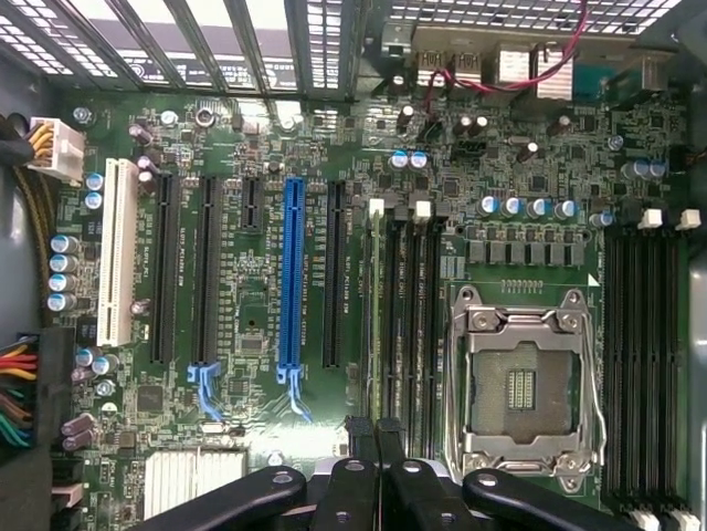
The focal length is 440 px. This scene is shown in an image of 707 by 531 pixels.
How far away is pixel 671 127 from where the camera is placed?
23.1cm

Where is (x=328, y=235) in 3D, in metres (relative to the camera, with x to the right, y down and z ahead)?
(-0.012, -0.017, 0.215)

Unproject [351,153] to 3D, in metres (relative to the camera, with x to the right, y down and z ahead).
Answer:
(0.000, -0.059, 0.220)

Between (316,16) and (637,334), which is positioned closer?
(316,16)

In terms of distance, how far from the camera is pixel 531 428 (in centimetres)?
21.7

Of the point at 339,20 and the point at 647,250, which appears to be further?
the point at 647,250

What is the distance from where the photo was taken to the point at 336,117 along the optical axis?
0.220m

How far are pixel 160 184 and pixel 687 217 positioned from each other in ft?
0.840

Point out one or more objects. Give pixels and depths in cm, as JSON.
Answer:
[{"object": "empty processor socket", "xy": [519, 387], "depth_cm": 21.7}, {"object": "ram", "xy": [373, 309], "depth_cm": 21.4}, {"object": "motherboard", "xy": [243, 134], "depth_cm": 21.7}]

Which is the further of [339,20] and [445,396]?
[445,396]

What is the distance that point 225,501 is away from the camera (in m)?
0.088

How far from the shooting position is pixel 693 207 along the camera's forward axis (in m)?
0.227

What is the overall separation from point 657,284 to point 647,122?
0.087 meters

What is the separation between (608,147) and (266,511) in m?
0.236

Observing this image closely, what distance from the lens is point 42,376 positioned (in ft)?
0.608

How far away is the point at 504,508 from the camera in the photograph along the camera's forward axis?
9.4cm

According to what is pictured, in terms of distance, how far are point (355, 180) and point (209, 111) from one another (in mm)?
81

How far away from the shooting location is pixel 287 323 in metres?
0.208
